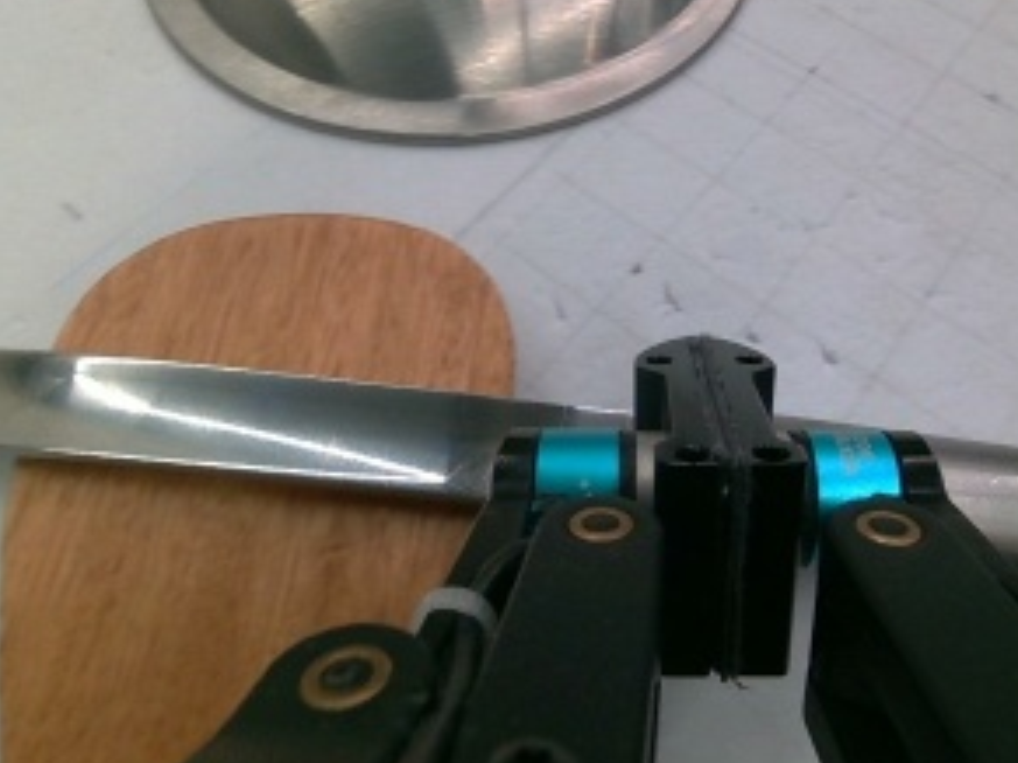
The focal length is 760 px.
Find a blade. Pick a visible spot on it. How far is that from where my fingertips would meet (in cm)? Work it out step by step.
Where the fingertips would meet: at (688, 417), depth ≈ 11.4 cm
Blade: at (22, 404), depth ≈ 11.7 cm
Ahead = object depth - fingertip depth = 11.7 - 11.4 = 0.3 cm
Right of the fingertips ≈ -10.3 cm
Down from the fingertips ≈ -0.2 cm
Total distance = √(ahead² + right² + down²) = √(0.3² + (-10.3)² + (-0.2)²) = 10.3 cm
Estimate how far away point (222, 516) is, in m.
0.12
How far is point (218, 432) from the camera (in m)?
0.12
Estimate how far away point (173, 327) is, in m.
0.13
